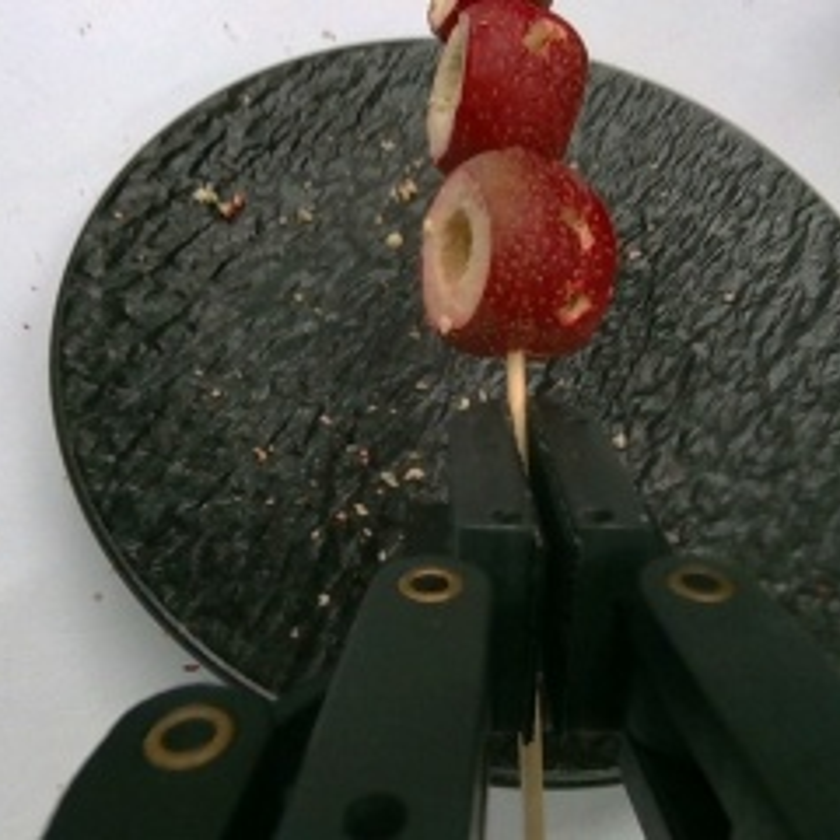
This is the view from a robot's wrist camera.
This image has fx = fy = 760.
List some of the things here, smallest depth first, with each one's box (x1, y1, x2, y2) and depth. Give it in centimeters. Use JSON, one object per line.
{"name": "red fruit", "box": [424, 147, 616, 357], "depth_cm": 11.1}
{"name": "red fruit", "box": [427, 0, 588, 172], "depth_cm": 12.3}

